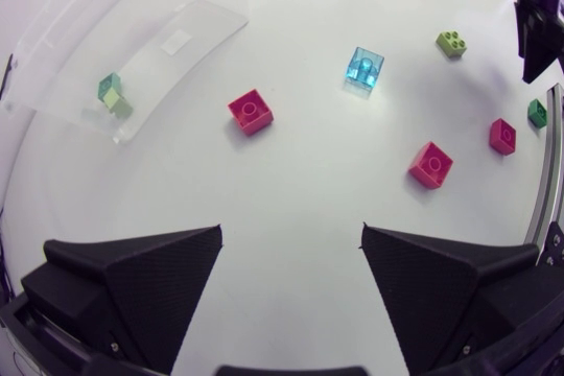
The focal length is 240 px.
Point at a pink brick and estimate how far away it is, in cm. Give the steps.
Position in the image: (251, 111)
Opposite edges: (237, 121), (266, 103)
Size in the image = √((266 − 237)² + (121 − 103)²) = 34 px
True size ≈ 3.2 cm
Distance = focal length × true size ÷ size in the image = 240 × 3.2 ÷ 34 = 22.6 cm
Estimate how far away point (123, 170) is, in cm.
23.3
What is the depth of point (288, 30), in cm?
25.9
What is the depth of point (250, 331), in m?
0.186
